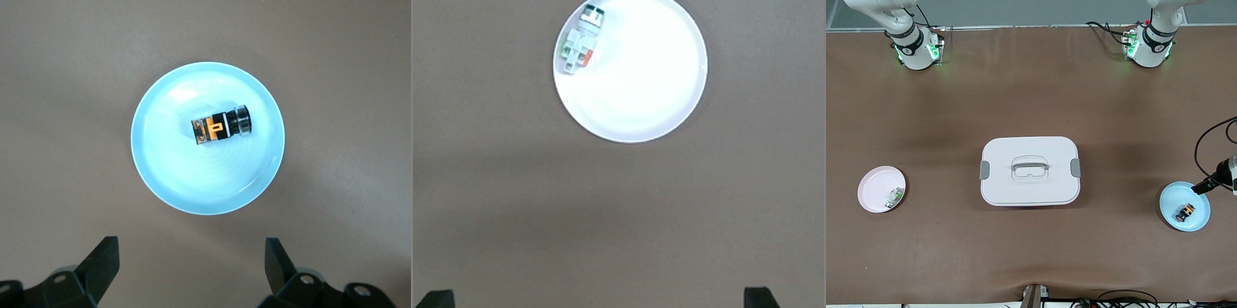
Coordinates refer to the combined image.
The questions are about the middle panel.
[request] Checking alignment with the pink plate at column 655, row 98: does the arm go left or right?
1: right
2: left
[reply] 1
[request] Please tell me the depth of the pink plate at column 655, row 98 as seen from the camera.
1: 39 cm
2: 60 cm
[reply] 2
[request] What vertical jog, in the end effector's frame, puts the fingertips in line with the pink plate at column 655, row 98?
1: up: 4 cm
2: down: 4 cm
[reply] 1
